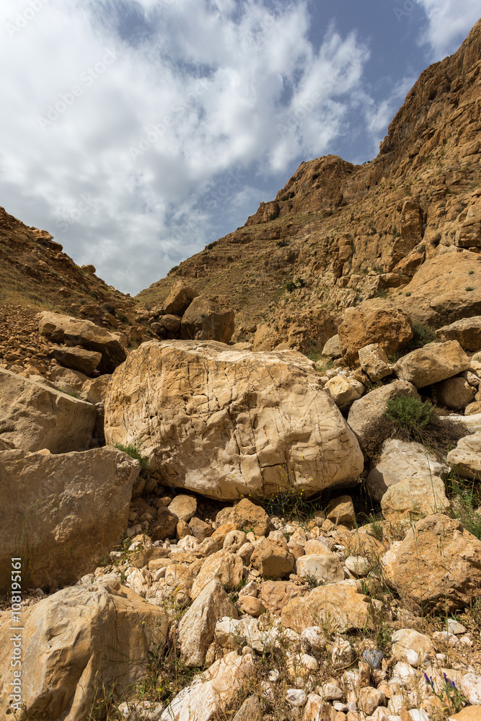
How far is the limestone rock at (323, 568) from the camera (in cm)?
245.7
